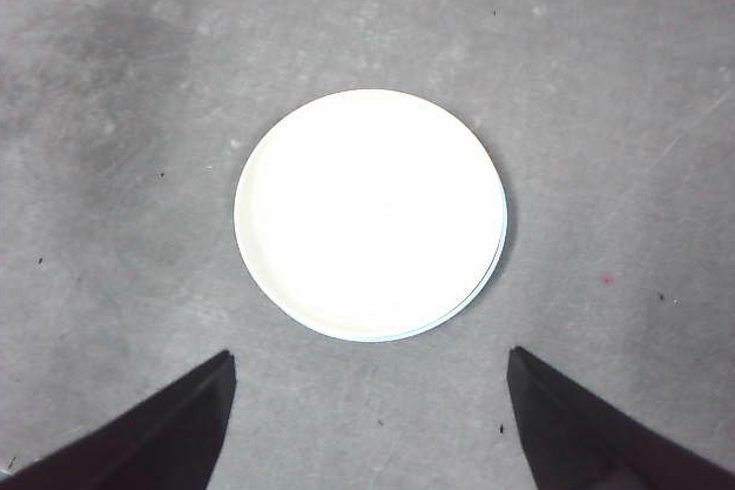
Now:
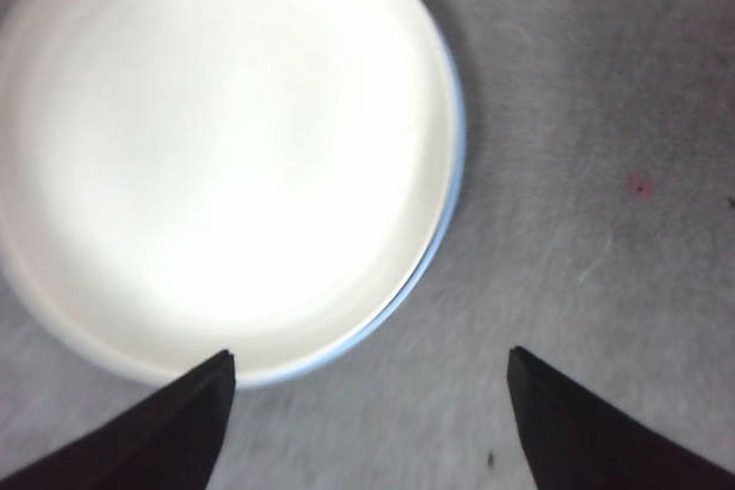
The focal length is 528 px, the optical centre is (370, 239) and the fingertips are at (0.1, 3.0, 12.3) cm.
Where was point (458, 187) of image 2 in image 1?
[500, 256]
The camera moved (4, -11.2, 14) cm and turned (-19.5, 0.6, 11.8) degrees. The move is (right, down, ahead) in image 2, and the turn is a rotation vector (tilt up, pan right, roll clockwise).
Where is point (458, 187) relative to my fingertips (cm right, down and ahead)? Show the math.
In image 1: (500, 256)
Lens distortion: small
Corrected for the turn = (500, 256) rotated by (19.5, -0.6, -11.8) degrees = (483, 44)
Parallax in y = 44 − 187 = -143 px
Pixels from centre = 44 − 239 = -195 px
Depth = (focal length × move down − pixels from centre × move ahead) ÷ parallax = (528 × (-11.2) − (-195) × 14) ÷ (-143) = (-5913.6 − (-2730)) ÷ (-143) = -3183.6 ÷ (-143) = 22.3 cm
Right of the camera = (x − centre x) × depth ÷ focal length = (458 − 370) × 22.3 ÷ 528 = 3.7 cm
Down from the camera = (y − centre y) × depth ÷ focal length = (187 − 239) × 22.3 ÷ 528 = -2.2 cm
From the fingertips = (right, down, depth) − fingertips = (3.7, -2.2, 22.3) − (0.1, 3.0, 12.3) = (3.6, -5.2, 10.0) cm
Would the fingertips close on that exact spot? no
